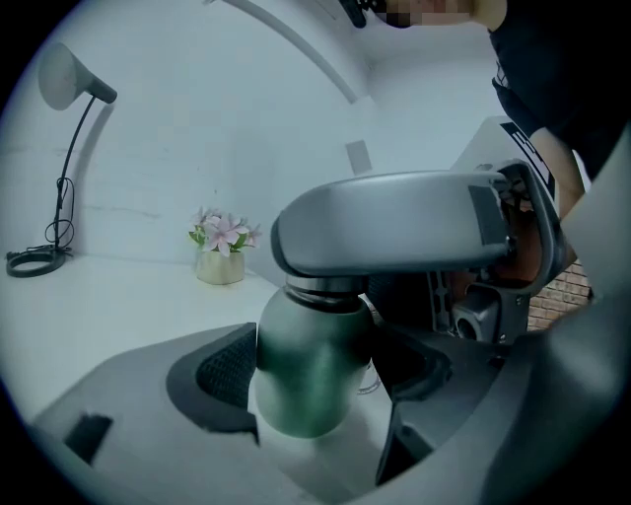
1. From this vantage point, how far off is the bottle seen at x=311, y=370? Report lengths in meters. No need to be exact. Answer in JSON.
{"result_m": 0.06}
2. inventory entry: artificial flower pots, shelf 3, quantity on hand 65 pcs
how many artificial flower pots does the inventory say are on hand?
the inventory says 65 pcs are on hand.
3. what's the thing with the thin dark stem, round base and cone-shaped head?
it's a desk lamp.
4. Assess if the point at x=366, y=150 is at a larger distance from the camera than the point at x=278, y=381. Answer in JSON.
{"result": true}
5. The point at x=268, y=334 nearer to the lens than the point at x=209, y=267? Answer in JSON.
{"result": true}
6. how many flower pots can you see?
there's just one flower pot.
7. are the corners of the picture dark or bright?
the corners are mostly dark, like you get with a fisheye lens.
